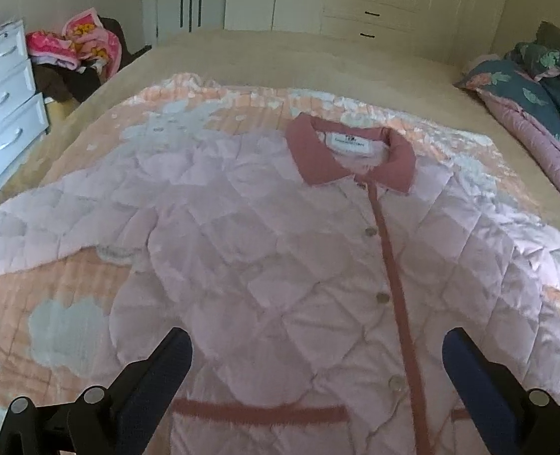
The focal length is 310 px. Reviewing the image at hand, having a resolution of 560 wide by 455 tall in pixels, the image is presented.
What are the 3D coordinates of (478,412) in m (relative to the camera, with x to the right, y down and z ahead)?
(0.057, 0.054, 0.064)

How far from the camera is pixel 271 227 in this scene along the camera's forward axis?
365 millimetres

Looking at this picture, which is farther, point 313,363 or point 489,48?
point 489,48

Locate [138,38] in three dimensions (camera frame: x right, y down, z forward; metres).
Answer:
(-1.477, -1.910, 2.430)

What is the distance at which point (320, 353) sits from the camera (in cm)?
25.4

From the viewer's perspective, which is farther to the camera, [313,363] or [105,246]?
[105,246]

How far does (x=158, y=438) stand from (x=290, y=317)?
0.164 meters

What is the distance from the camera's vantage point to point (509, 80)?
0.868 m

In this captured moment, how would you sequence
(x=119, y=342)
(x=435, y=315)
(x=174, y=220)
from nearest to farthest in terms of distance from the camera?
(x=119, y=342) → (x=435, y=315) → (x=174, y=220)

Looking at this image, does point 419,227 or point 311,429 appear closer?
point 311,429

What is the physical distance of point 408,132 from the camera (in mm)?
676

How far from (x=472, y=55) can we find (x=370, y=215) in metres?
2.801

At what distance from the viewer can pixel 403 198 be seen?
424 millimetres

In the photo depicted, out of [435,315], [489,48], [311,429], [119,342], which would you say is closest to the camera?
[311,429]

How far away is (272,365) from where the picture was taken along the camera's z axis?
0.243 meters

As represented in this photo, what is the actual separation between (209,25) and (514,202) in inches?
125.31

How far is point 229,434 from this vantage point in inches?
7.63

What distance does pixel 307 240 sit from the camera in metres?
0.358

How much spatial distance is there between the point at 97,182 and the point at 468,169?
72.3cm

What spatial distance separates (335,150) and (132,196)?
346 mm

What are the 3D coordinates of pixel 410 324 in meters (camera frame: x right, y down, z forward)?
(0.133, 0.099, 0.283)

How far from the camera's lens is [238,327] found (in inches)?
10.53

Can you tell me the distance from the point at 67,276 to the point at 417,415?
0.411 m
